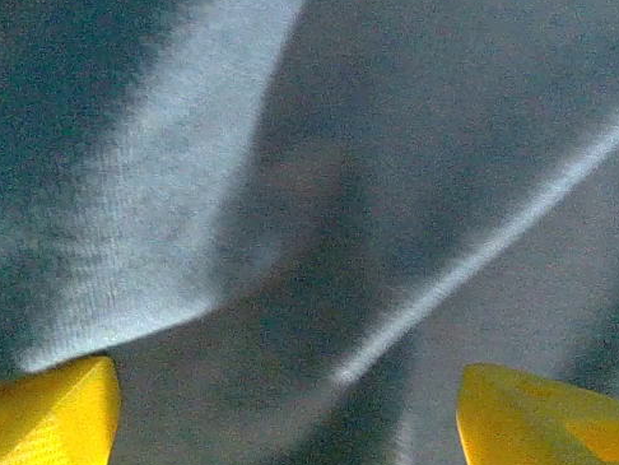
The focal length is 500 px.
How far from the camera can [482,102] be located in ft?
0.360

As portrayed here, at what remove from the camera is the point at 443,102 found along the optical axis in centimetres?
10.7

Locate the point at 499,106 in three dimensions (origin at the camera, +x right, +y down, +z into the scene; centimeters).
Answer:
(4.2, -2.8, 11.1)

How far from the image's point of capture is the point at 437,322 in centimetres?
11.9

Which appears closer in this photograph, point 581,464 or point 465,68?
point 581,464

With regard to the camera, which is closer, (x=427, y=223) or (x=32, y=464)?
(x=32, y=464)

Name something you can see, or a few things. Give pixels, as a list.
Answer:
- t-shirt (293,156)

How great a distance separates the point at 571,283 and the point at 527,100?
0.047 metres

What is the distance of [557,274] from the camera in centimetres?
12.5

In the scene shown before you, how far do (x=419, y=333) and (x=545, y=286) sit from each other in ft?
0.113

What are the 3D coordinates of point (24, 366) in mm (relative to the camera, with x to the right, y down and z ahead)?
(-44, 21, 75)

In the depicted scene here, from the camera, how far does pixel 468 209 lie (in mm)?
113

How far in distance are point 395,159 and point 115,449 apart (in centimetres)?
8.4

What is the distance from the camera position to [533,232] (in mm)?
122

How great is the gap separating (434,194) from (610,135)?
0.150 ft

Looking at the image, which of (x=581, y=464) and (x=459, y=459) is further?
(x=459, y=459)

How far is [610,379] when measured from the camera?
136 mm

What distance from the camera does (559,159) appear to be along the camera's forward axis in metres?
0.118
